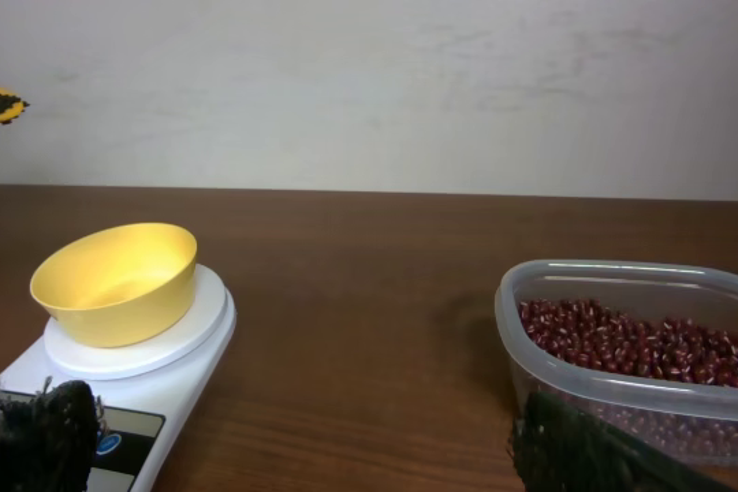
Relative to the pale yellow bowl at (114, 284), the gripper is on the right.
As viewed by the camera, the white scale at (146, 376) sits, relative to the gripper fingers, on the left.
